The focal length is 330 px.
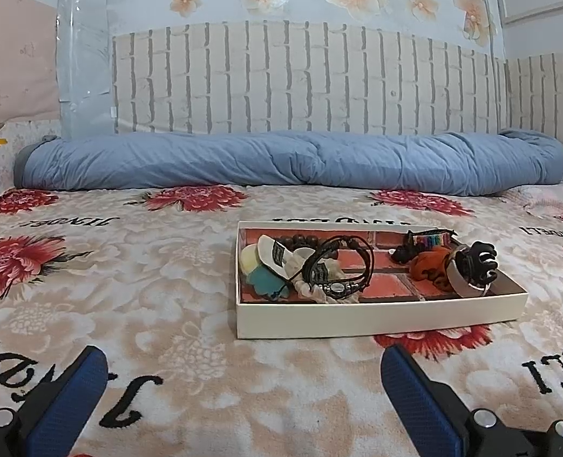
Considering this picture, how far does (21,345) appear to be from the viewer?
22.2cm

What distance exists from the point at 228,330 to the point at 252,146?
73.8 cm

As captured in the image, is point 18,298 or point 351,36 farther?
point 351,36

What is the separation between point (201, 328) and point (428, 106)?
4.676 feet

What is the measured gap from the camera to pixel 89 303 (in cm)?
30.7

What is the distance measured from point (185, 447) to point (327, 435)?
90 millimetres

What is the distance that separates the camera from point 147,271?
38.6cm

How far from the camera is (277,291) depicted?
334mm

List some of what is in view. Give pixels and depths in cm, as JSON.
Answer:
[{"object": "tray", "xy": [378, 319], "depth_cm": 28.1}, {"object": "bed", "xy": [189, 451], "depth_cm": 15.7}, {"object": "brick-patterned headboard wall", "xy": [297, 80], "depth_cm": 127.4}]

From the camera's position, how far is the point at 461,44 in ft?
4.045

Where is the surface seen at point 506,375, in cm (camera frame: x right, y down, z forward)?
(20.5, 12.3, 22.5)

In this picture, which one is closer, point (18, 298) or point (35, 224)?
point (18, 298)

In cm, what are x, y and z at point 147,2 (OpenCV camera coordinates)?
(-53.9, -99.9, 111.6)

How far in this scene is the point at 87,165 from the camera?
0.891 meters

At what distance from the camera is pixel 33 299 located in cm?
29.7

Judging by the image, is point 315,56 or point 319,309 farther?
point 315,56

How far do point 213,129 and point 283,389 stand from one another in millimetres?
1245

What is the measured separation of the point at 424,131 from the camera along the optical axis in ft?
4.458
